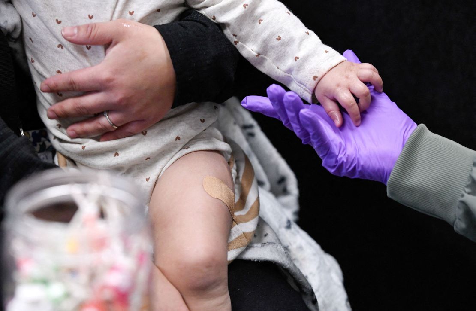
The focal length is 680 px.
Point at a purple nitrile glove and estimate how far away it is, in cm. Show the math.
Location: (348, 138)
Opposite edges: (244, 100), (401, 150)
Size in pixels = sqrt((401 - 244)^2 + (150 - 100)^2) = 165 px
True size ≈ 17.5 cm
Distance = focal length * true size / size in pixels = 680 * 17.5 / 165 = 72.1 cm
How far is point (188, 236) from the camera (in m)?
0.66
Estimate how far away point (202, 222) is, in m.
0.67
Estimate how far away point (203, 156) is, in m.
0.73
